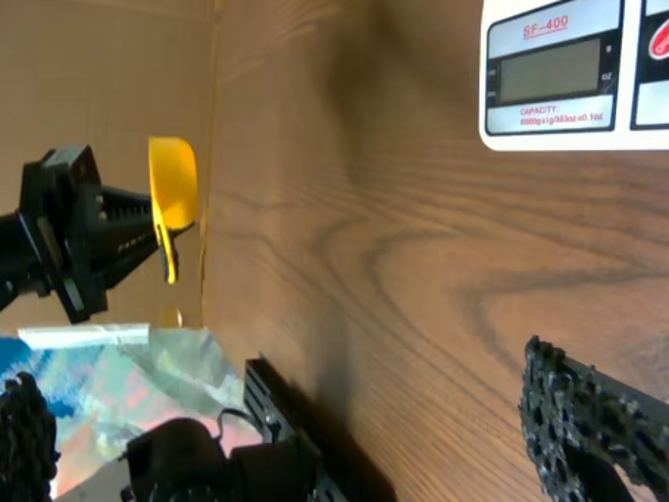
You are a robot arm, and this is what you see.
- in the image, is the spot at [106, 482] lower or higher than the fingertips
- Lower.
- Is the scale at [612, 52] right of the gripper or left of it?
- Right.
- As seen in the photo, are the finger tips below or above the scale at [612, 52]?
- Below.
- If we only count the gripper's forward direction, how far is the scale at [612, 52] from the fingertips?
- 0.124 m.
